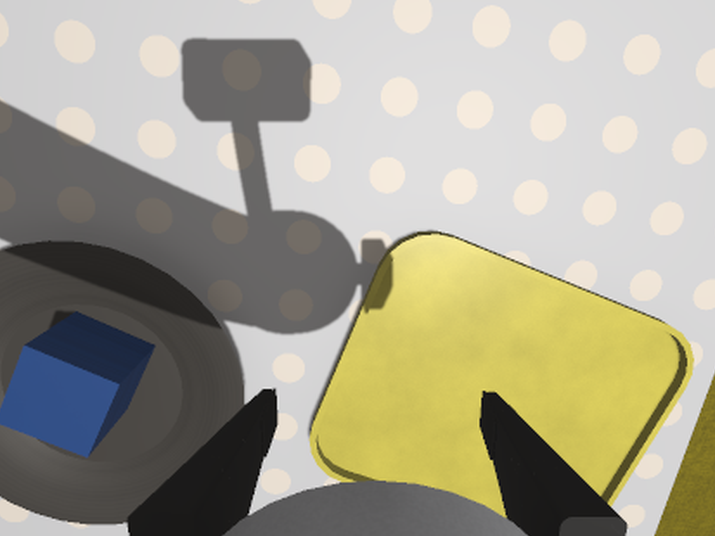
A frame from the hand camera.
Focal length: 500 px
* **depth to the spot at pixel (x=589, y=365):** 348 mm.
* **Euclidean distance the tray at (x=506, y=343) to the block at (x=75, y=382):** 267 mm.
* **depth of the tray at (x=506, y=343):** 344 mm.
* **distance camera to the block at (x=75, y=382):** 290 mm.
* **the spot at pixel (x=620, y=104) to the plate at (x=160, y=405) straight line:** 361 mm.
* **the plate at (x=160, y=405) camera range:** 354 mm.
